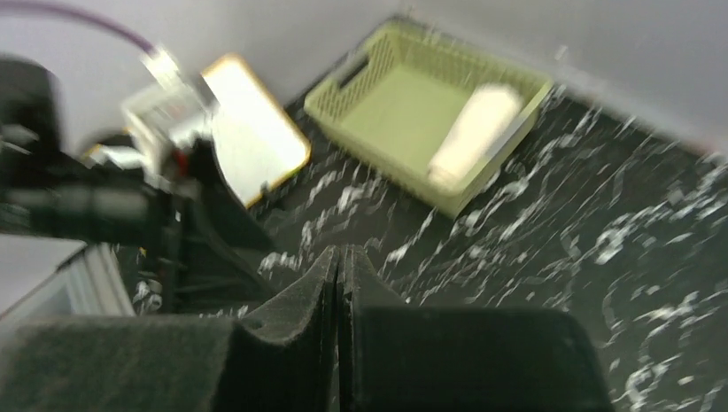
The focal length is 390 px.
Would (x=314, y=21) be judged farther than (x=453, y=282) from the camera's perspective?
Yes

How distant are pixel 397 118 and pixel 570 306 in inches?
14.72

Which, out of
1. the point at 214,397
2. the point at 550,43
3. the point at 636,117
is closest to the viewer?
the point at 214,397

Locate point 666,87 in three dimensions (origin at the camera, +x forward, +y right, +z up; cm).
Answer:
(48.6, 38.4, 15.1)

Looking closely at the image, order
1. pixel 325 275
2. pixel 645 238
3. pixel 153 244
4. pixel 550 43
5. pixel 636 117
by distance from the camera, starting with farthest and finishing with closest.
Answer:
pixel 550 43, pixel 636 117, pixel 645 238, pixel 153 244, pixel 325 275

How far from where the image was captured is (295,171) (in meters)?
0.644

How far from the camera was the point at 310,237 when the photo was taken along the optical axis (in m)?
0.570

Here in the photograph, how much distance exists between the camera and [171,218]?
0.261m

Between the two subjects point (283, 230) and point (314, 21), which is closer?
point (283, 230)

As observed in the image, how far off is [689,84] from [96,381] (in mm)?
621

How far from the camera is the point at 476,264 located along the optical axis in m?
0.482

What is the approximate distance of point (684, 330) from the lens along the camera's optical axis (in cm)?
39.1

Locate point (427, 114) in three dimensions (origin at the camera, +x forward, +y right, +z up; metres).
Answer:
(0.621, 0.102, 0.147)

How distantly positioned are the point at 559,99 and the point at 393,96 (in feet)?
0.849

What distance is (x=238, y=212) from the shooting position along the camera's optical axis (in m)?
0.359

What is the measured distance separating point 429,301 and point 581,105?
36.2 cm

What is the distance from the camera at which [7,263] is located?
2.019 feet

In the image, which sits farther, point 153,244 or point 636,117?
point 636,117

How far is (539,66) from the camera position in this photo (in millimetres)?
611

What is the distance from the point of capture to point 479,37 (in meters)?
0.680

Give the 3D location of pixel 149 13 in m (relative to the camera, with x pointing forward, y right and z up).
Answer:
(0.535, -0.302, 0.271)

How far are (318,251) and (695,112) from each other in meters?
0.518

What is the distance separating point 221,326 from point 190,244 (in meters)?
0.255
